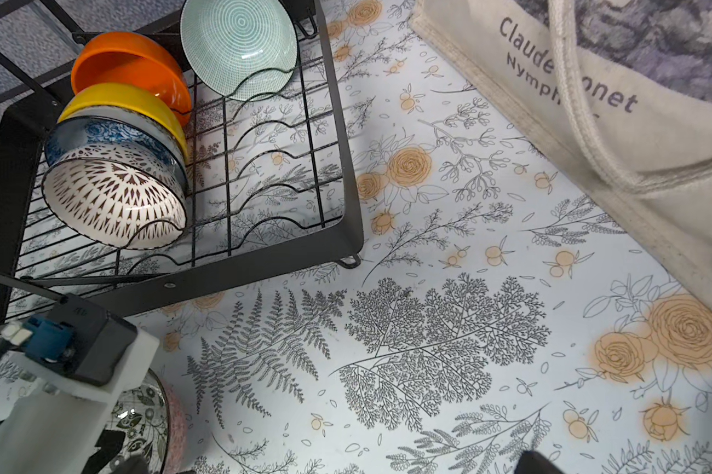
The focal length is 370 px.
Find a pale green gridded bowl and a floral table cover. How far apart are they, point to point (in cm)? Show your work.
Pale green gridded bowl: pixel (235, 27), depth ≈ 37.6 cm
Floral table cover: pixel (370, 388), depth ≈ 27.9 cm
Gap across the image ≈ 33.8 cm
Depth gap = 37.6 - 27.9 = 9.7 cm
Distance = √(gap across the image² + depth gap²) = √(33.8² + 9.7²) = 35.2 cm
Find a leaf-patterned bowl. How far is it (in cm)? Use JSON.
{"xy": [111, 189], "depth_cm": 36.4}
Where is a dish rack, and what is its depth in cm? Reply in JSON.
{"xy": [271, 194], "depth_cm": 36.6}
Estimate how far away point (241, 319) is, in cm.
33.4
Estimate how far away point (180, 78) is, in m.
0.381
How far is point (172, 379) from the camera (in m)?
0.334
